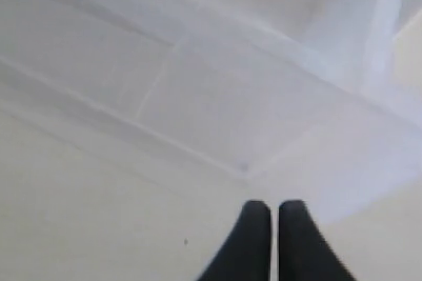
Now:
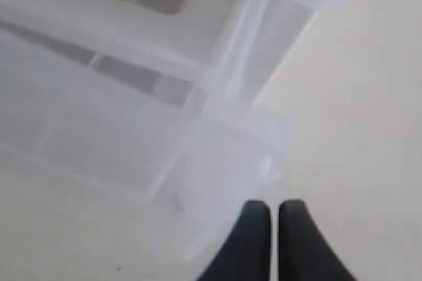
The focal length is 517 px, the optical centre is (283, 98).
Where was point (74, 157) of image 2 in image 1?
[140, 122]
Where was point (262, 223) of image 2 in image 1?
on the gripper
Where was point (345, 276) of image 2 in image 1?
on the gripper
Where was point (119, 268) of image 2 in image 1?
[183, 244]
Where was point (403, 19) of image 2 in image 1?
out of view
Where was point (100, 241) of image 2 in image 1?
[165, 213]
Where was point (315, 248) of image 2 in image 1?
on the gripper
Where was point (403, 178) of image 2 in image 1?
out of view
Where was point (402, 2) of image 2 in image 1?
out of view
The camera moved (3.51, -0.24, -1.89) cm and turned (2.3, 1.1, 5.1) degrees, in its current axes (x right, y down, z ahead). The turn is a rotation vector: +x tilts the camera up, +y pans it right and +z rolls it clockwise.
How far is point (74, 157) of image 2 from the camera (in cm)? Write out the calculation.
Same point in image 1: (140, 122)
Lens distortion: small
Corrected for the turn = (140, 122) rotated by (-2.3, -1.1, -5.1) degrees = (132, 156)
Shift in x = 132 - 74 = 58 px
Pixels from centre = 132 - 283 = -151 px
Depth = (focal length * move right - pixels from centre * move ahead) / shift = (517 * 3.51 - (-151) * (-1.89)) / 58 = (1814.67 - 285.39) / 58 = 1529.28 / 58 = 26.4 cm
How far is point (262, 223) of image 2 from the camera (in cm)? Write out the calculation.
Same point in image 1: it moves with the camera, so can't triangulate
Depth: about 10.2 cm
